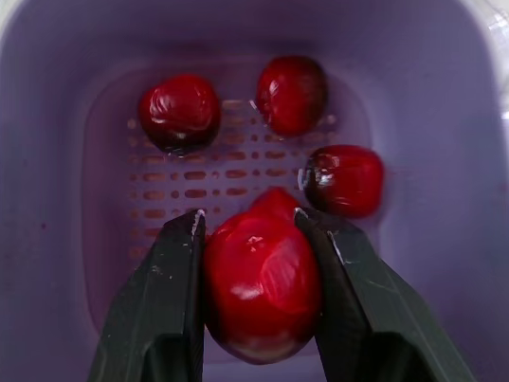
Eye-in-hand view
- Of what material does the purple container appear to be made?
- Plastic
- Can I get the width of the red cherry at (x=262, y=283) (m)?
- 0.022m
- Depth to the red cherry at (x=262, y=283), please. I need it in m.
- 0.069m
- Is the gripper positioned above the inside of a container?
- Yes, the gripper is positioned above the inside of a container.
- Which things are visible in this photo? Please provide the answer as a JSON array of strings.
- ["shiny red round fruits", "purple container with slots in its base", "black gripper fingers"]
